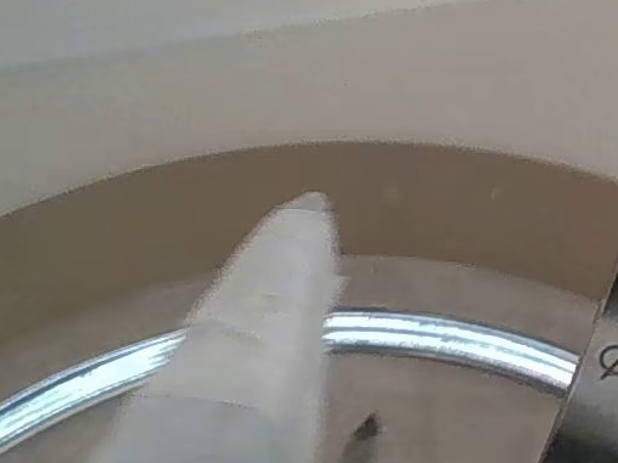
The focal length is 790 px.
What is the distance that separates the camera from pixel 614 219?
0.170 metres

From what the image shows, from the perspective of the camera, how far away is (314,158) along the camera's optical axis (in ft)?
0.628

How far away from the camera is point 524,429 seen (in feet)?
0.450

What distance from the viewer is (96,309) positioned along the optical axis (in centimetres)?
17.4

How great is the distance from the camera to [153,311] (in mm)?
170

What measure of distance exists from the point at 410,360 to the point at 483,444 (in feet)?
0.066

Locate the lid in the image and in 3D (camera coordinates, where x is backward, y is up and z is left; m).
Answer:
[431, 421], at (-0.143, -0.035, -0.023)

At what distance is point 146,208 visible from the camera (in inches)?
7.45

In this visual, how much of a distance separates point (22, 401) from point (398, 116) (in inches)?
4.08

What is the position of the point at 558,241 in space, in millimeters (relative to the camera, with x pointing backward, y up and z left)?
(-167, -2, -55)

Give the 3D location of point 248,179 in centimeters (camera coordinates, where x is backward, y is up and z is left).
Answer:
(-19.1, 1.2, 1.3)

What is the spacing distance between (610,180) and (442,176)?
0.039 m

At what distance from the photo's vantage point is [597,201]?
173mm

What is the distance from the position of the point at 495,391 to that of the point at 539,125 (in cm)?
7.8

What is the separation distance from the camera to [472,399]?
0.140m
